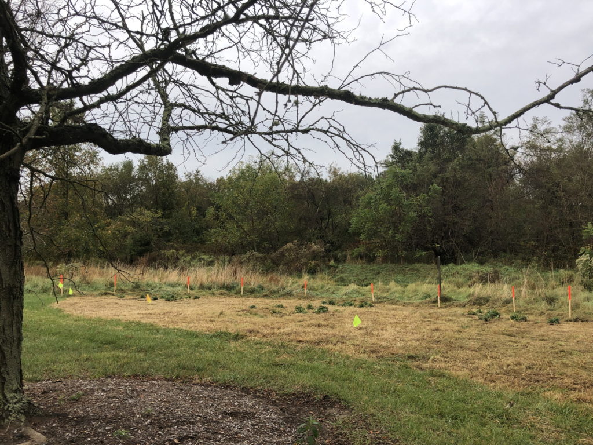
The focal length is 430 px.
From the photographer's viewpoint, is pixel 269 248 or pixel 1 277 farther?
pixel 269 248

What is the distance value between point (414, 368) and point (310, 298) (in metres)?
9.21

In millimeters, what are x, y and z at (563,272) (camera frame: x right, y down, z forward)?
(9784, 1834, 15586)

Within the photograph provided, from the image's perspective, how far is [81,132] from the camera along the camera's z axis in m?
3.27

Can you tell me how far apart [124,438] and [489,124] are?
128 inches

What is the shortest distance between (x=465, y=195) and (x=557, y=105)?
22.3m

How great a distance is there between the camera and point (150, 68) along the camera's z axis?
3.21 meters

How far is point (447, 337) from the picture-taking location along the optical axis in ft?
25.2

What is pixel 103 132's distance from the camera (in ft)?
10.9

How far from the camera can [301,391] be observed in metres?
4.42

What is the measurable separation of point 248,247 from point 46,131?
77.6 feet

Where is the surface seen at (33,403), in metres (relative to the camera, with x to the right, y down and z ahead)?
(-1.99, 1.37, 3.21)

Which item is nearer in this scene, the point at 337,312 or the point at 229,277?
the point at 337,312

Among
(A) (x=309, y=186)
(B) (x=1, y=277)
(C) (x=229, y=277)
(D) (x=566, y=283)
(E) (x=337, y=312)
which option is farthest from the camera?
(C) (x=229, y=277)

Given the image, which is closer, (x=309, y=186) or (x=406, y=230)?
(x=309, y=186)

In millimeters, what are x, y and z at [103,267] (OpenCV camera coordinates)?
(-9363, 2176, 20641)

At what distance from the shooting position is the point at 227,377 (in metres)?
4.82

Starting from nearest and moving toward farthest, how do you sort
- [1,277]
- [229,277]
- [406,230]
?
[1,277], [229,277], [406,230]

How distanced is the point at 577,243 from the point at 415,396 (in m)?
18.9

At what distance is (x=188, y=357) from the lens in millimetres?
5914

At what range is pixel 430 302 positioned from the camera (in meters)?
13.0

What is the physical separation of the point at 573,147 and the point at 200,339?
62.3 ft

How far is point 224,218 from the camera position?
26578 millimetres
